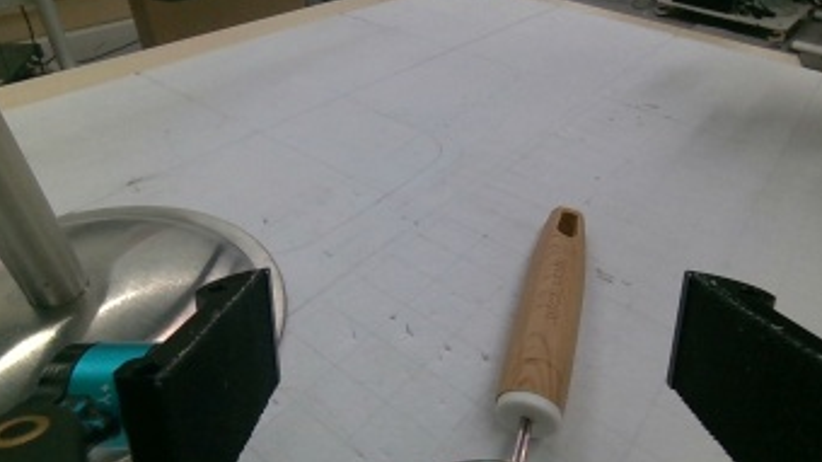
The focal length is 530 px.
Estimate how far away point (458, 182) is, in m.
0.282
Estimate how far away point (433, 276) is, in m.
0.225
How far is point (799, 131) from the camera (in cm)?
35.5
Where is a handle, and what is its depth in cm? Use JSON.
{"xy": [545, 327], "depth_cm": 17.9}
